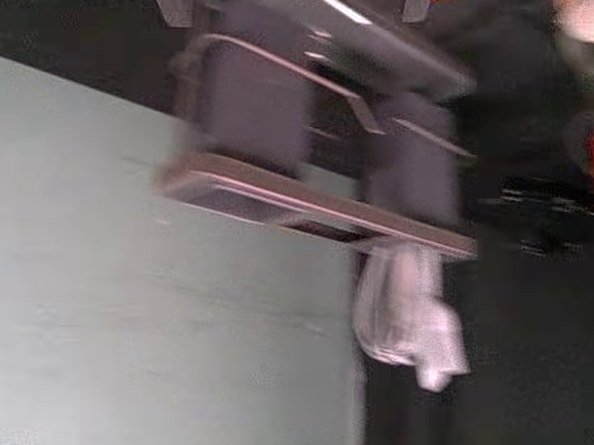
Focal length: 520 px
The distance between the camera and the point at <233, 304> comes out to 89.5 centimeters.
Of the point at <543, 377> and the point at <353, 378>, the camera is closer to the point at <543, 377>.
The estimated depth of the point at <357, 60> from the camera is 41.5 centimeters.
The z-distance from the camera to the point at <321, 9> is 35.3 centimeters.
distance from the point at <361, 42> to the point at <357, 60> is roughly 2.6 centimeters
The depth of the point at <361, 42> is 39.0 centimeters.
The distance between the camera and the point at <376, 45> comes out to 39.2 centimeters.
